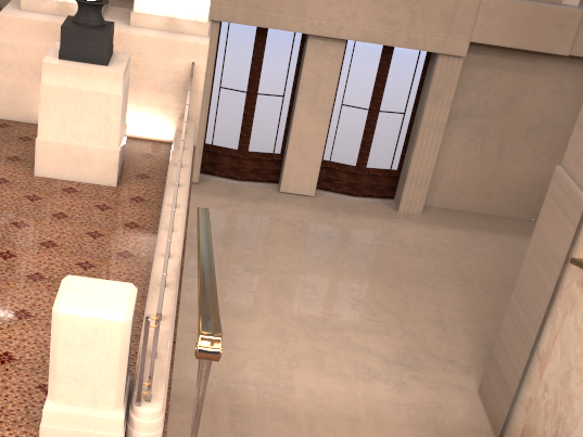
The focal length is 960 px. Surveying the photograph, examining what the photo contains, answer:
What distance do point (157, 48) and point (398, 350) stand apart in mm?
5484

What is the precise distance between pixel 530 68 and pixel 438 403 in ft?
24.5

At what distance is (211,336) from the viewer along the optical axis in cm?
460

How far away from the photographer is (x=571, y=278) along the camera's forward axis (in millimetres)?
10103

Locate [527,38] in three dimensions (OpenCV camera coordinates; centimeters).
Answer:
(366, -275, 1614)

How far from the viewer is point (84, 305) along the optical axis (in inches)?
182

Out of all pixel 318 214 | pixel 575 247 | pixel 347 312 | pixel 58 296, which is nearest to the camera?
pixel 58 296

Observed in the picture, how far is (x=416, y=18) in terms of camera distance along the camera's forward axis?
1593cm

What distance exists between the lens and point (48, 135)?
8026mm

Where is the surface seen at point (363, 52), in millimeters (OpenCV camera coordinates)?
(1147, -2670, 16607)

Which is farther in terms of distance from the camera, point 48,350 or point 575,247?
point 575,247

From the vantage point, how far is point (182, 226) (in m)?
7.08

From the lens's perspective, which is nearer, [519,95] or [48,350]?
[48,350]

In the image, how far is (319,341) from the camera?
493 inches

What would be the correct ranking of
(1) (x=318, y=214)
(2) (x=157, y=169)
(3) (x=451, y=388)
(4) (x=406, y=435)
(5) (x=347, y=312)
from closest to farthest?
(2) (x=157, y=169) < (4) (x=406, y=435) < (3) (x=451, y=388) < (5) (x=347, y=312) < (1) (x=318, y=214)

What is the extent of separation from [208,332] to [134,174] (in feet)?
13.6

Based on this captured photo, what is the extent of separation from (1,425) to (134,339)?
1238 millimetres

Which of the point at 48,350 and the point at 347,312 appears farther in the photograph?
the point at 347,312

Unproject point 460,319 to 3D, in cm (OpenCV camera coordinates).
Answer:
(240, 144, 1382)

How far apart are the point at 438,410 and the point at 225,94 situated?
7.45 m

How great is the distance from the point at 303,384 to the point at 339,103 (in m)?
6.77

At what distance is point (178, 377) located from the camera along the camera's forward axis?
36.4 feet

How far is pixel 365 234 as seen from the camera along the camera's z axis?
16.1 metres
